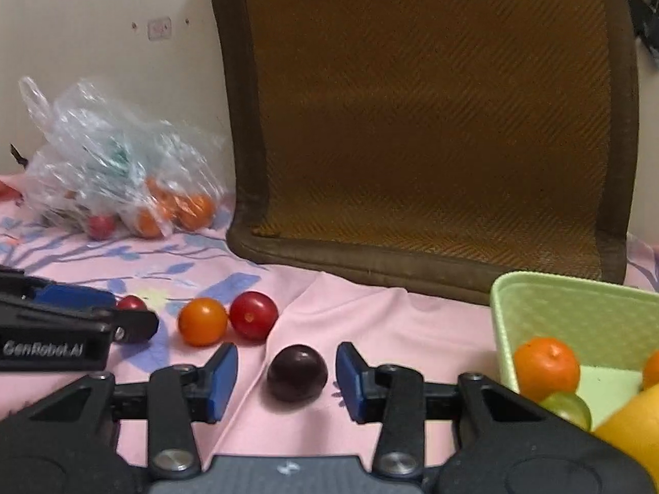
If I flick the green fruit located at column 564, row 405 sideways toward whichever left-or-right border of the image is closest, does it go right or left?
right
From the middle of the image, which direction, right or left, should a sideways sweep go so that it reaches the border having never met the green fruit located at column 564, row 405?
left
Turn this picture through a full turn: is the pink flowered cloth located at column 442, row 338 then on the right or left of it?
right
